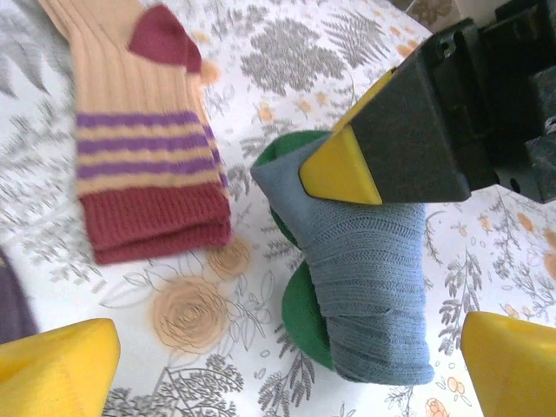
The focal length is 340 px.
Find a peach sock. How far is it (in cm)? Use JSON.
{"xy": [143, 148], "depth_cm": 21.4}
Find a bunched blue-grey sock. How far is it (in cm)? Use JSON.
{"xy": [373, 278], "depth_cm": 14.5}
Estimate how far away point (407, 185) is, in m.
0.13
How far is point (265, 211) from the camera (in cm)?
23.9
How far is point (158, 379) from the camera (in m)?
0.16
